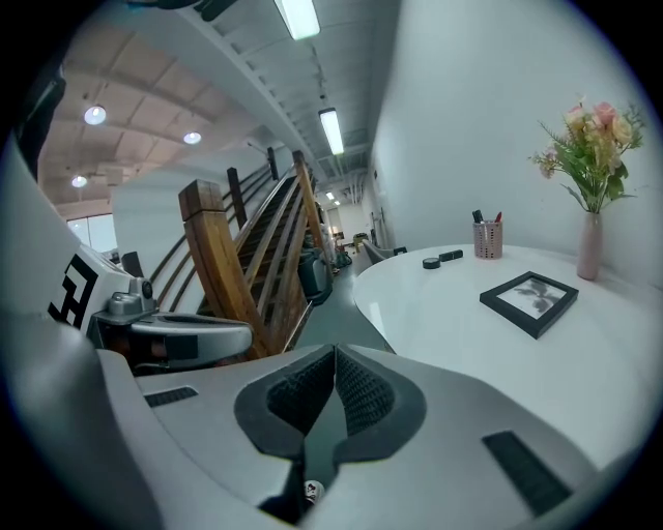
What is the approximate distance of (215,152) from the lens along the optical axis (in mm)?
2294

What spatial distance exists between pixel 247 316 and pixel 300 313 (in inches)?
40.62

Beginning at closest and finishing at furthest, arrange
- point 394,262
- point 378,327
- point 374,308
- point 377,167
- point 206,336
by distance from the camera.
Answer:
point 206,336 < point 378,327 < point 374,308 < point 394,262 < point 377,167

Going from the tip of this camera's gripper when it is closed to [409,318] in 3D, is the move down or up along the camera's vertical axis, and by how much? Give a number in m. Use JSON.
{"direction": "down", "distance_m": 0.037}

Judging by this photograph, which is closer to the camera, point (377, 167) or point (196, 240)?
point (196, 240)

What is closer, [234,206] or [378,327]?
[378,327]

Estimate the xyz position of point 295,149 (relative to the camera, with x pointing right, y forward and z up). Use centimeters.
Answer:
(-69.4, 235.2, 202.1)

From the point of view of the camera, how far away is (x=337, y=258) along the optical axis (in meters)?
3.709

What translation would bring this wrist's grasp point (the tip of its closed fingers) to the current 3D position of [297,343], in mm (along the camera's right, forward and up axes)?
(-372, 1360, -741)

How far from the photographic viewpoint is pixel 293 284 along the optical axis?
169.8 cm

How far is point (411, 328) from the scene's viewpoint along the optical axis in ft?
0.707

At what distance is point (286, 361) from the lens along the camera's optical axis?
77 millimetres

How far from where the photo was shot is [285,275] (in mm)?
1558

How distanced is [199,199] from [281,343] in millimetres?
1190

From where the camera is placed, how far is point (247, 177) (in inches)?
120.02

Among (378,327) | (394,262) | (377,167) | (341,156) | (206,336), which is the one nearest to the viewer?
(206,336)

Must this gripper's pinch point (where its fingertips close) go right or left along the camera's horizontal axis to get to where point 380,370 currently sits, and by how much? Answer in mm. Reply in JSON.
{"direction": "right", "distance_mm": 29}

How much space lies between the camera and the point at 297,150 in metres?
2.369

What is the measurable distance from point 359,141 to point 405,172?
77.72 inches

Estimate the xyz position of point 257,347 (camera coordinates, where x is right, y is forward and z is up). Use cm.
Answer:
(-41.8, 73.7, -44.5)

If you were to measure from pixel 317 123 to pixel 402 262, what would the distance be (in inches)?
109.14

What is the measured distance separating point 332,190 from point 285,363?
4.696m

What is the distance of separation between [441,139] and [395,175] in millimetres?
1167

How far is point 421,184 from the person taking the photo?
3.695 ft

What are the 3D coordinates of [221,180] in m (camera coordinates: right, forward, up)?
(-2.205, 2.429, 1.625)

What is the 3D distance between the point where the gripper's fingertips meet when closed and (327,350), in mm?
10
